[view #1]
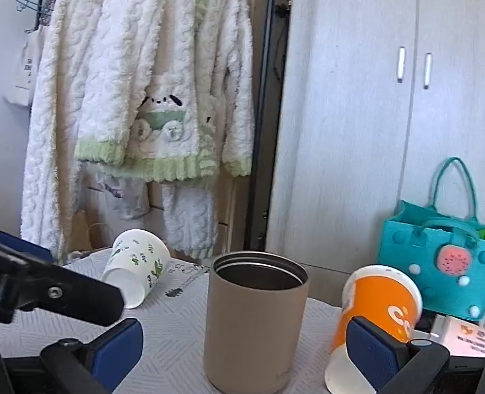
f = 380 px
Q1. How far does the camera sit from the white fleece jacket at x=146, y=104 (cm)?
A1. About 78.9 centimeters

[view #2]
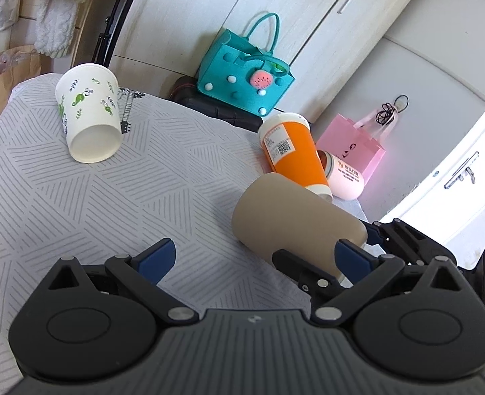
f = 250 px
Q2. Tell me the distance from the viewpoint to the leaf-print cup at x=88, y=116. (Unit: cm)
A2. About 16.7 centimeters

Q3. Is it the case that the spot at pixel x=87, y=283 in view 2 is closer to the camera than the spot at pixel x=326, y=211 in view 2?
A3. Yes

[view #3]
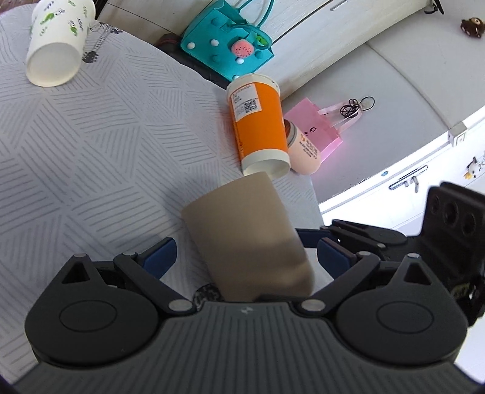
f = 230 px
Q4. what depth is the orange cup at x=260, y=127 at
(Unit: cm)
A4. About 25.8 centimeters

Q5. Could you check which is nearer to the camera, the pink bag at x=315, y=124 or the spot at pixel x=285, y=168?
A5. The spot at pixel x=285, y=168

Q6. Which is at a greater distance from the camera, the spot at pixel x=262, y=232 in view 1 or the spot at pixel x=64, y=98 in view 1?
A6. The spot at pixel x=262, y=232 in view 1

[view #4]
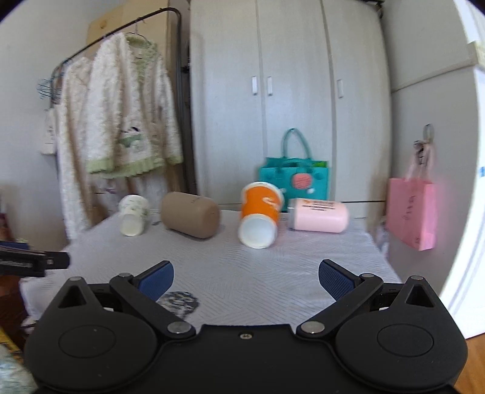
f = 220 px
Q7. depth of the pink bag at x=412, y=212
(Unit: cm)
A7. About 71.8 centimeters

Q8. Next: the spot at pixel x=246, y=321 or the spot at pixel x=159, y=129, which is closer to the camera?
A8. The spot at pixel x=246, y=321

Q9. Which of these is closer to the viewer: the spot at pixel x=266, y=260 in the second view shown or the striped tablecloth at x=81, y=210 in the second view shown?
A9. The striped tablecloth at x=81, y=210 in the second view shown

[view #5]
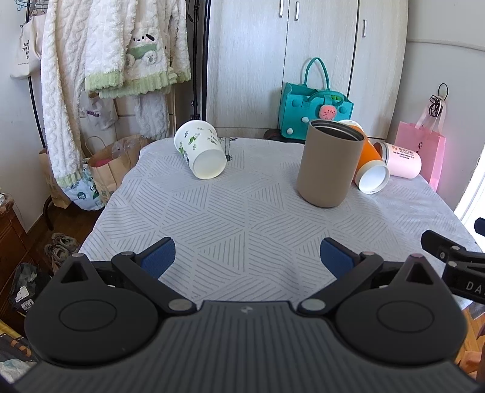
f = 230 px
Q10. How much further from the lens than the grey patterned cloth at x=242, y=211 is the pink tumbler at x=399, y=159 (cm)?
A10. About 7.7 centimeters

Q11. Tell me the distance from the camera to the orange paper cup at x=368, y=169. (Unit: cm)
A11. About 29.4 centimeters

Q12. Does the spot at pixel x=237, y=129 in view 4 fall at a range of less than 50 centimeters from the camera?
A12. No

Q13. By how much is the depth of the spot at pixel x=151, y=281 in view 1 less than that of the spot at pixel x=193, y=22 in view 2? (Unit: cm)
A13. 30.1 centimeters

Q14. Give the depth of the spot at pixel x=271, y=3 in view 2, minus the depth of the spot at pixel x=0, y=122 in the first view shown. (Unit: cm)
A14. -52.3 centimeters

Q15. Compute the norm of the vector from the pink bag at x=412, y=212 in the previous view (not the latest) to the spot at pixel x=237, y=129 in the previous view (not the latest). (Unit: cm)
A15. About 85.9 centimeters

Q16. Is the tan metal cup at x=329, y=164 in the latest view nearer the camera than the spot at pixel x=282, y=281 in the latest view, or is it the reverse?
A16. The spot at pixel x=282, y=281 in the latest view

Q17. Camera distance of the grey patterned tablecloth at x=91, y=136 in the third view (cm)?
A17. About 14.4 centimeters

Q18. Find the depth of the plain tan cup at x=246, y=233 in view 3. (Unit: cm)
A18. About 13.4 centimeters

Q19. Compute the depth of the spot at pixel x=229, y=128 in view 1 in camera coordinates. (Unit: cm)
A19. About 104.2 centimeters

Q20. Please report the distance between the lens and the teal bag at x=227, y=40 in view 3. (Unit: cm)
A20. About 61.9 centimeters

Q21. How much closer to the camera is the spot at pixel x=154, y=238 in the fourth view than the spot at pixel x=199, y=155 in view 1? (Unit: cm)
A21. 44.9 centimeters

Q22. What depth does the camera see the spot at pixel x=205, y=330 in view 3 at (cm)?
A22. About 4.6 centimeters

